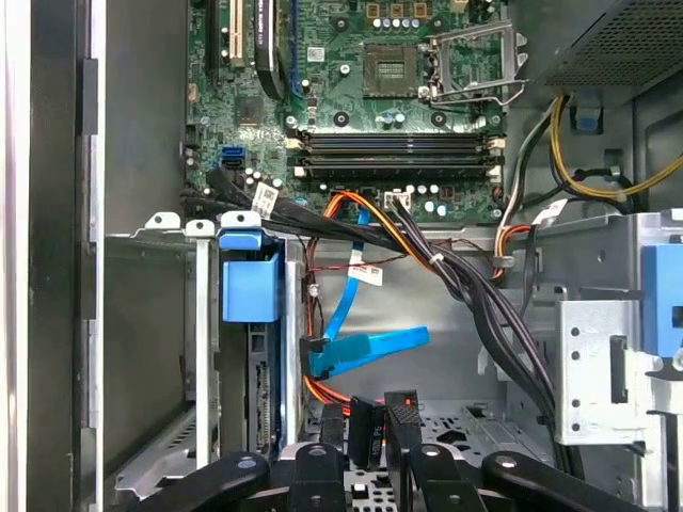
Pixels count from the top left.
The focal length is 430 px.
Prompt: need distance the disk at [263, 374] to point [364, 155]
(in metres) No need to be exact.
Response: It comes to 0.19 metres.

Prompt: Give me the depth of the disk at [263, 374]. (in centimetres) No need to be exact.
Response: I'd estimate 19 centimetres.

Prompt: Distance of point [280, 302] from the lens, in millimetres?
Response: It's roughly 195 millimetres from the lens.

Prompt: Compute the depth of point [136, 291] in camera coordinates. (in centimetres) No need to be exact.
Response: Its depth is about 25 centimetres.

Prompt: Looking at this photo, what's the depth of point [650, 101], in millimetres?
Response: The camera is 317 millimetres from point [650, 101].

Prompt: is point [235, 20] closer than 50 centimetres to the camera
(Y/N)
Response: Y

